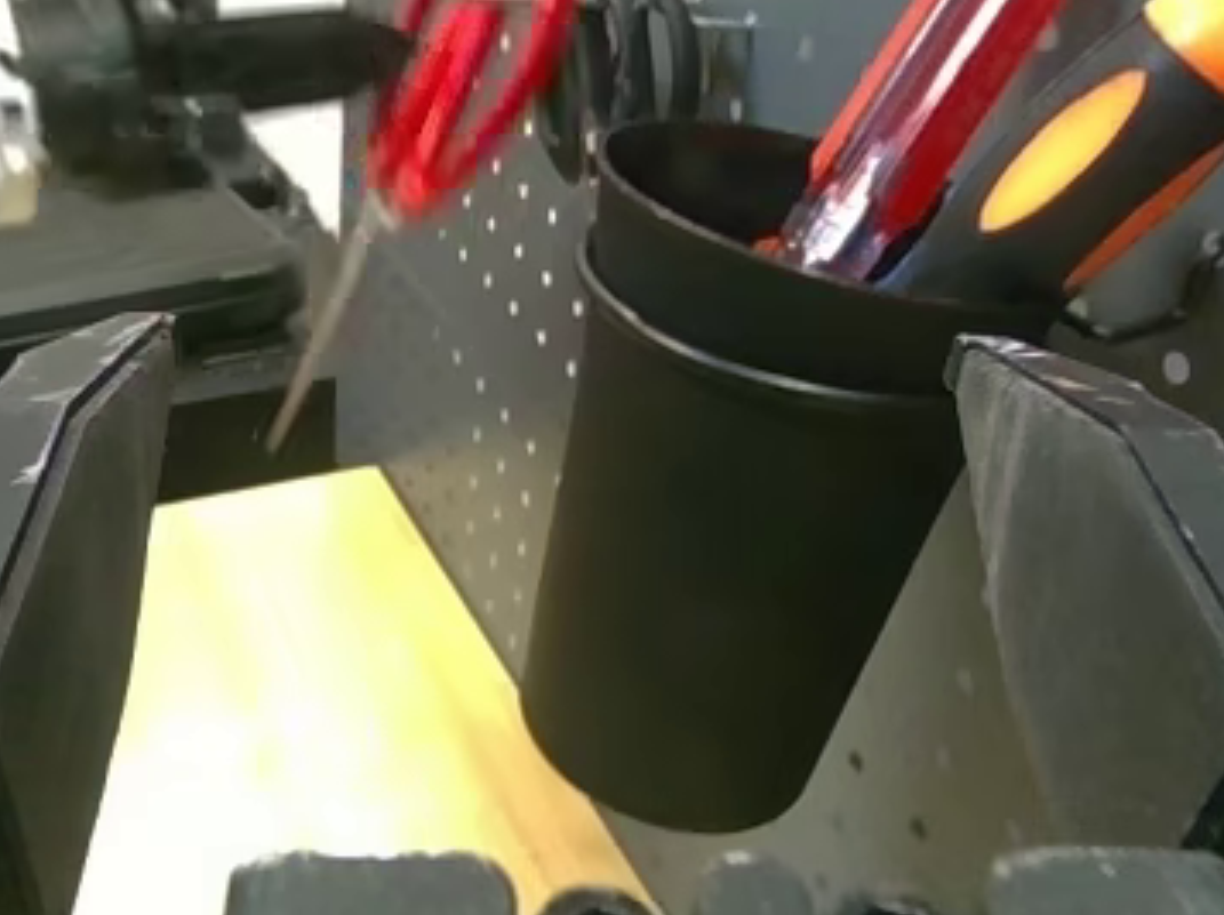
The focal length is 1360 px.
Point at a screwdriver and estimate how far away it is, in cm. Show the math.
Pixel: (1143, 118)
Edges: (1036, 101), (1155, 220)
Apparent size = sqrt((1155 - 1036)^2 + (220 - 101)^2) = 168 px
Physical size ≈ 2.4 cm
Distance from the camera = focal length * physical size / apparent size = 1360 * 2.4 / 168 = 19.4 cm
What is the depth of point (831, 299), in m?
0.200
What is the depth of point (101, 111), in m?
0.343
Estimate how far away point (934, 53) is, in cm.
24.7
